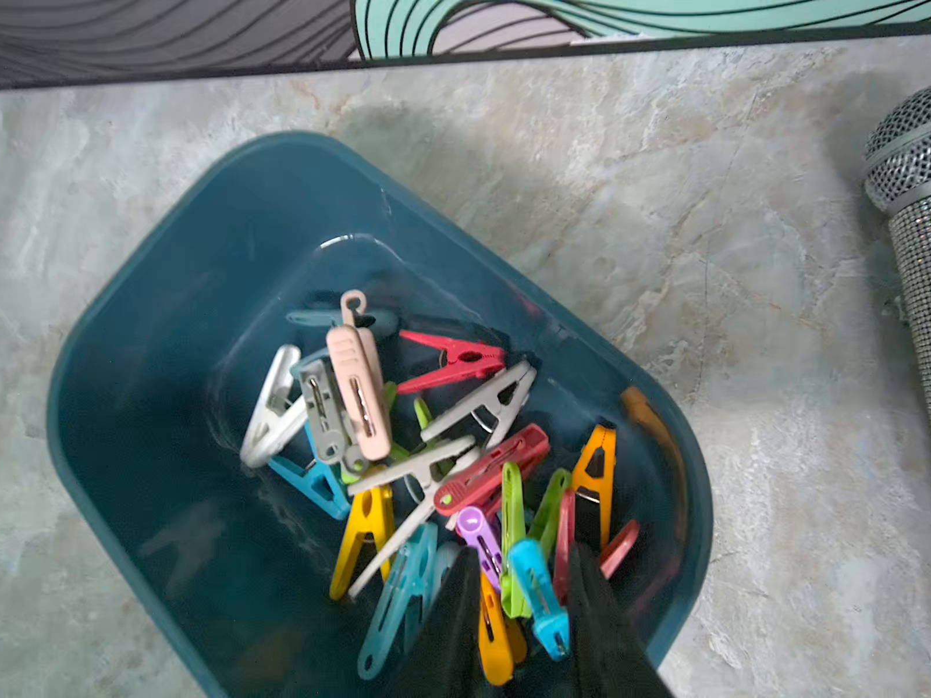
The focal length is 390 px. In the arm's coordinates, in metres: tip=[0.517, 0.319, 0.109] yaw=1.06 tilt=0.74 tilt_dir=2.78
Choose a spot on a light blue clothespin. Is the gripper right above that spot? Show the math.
Light blue clothespin: at (537, 590)
Where the gripper would land: (537, 522)
Gap right in the picture ≈ 0.002 m
Gap up in the picture ≈ -0.017 m
Picture right, in the arm's axes = (cos(yaw), sin(yaw)) = (cos(1.06), sin(1.06)) = (0.489, 0.872)
Picture up, in the arm's axes = (-sin(yaw), cos(yaw)) = (-0.872, 0.489)
Move = gap right × picture right + gap up × picture up = 0.002 × (0.489, 0.872) + (-0.017) × (-0.872, 0.489) = (0.016, -0.007) m
Target = tip + move = (0.517, 0.319) + (0.016, -0.007) = (0.533, 0.312) m
Distance to move = √(0.016² + (-0.007)²) = 0.017 m
Lined up (within 0.02 m)? 0.017 < 0.02, so yes
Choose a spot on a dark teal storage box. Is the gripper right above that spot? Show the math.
Dark teal storage box: at (188, 363)
Where the gripper would land: (537, 522)
Gap right in the picture ≈ -0.185 m
Gap up in the picture ≈ 0.071 m
Picture right, in the arm's axes = (cos(yaw), sin(yaw)) = (cos(1.06), sin(1.06)) = (0.489, 0.872)
Picture up, in the arm's axes = (-sin(yaw), cos(yaw)) = (-0.872, 0.489)
Move = gap right × picture right + gap up × picture up = -0.185 × (0.489, 0.872) + 0.071 × (-0.872, 0.489) = (-0.152, -0.127) m
Target = tip + move = (0.517, 0.319) + (-0.152, -0.127) = (0.365, 0.192) m
Distance to move = √((-0.152)² + (-0.127)²) = 0.198 m
Lined up (within 0.02 m)? 0.198 ≥ 0.02, so no
